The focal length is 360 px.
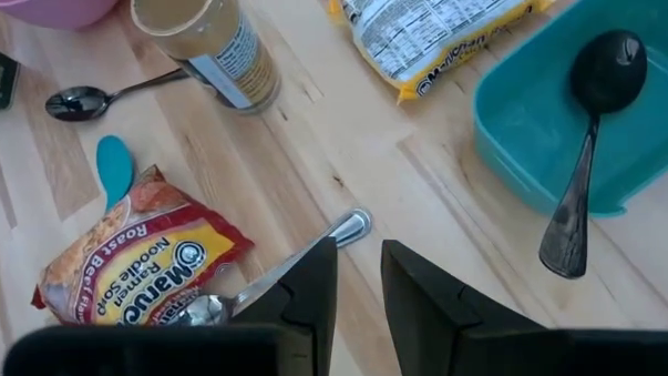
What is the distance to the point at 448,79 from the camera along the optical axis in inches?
11.07

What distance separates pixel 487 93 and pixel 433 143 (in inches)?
2.19

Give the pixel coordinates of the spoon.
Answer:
(271, 276)

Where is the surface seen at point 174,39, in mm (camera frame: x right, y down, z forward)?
(-94, -87, 210)

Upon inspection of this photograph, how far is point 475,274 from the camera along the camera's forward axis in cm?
24.3

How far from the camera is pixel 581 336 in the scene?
3.5 centimetres

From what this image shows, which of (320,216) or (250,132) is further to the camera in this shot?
(250,132)

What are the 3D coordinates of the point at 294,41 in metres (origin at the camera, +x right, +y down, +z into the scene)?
(-0.036, -0.130, 0.320)

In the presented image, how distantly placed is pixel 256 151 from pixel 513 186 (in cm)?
19.5

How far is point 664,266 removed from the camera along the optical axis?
0.730ft

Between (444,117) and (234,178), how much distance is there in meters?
0.175

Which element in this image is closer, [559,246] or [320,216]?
[559,246]

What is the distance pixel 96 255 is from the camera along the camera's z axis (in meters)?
0.250

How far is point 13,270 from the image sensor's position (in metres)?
0.322

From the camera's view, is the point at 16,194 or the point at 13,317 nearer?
the point at 13,317

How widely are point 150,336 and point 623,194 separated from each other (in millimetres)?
250

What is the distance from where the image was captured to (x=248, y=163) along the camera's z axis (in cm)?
29.9

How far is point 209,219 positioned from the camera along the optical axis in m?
0.283
